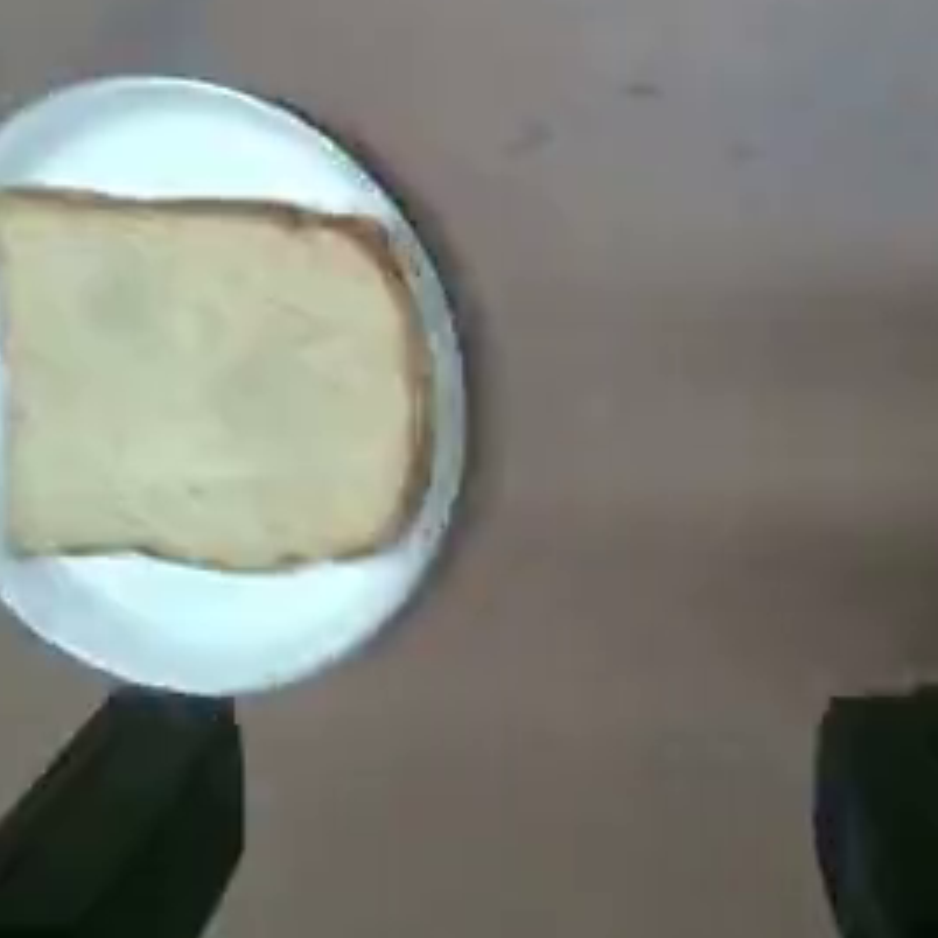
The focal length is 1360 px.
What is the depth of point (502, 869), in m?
0.409
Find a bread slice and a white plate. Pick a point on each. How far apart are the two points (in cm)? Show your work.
Bread slice: pixel (211, 355), depth ≈ 39.0 cm
White plate: pixel (159, 624), depth ≈ 42.0 cm
Offset across the image ≈ 8.9 cm
Depth offset = 42.0 - 39.0 = 3.0 cm
Straight-line distance = √(offset across the image² + depth offset²) = √(8.9² + 3.0²) = 9.4 cm
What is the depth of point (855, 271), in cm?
35.9
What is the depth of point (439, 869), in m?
0.415
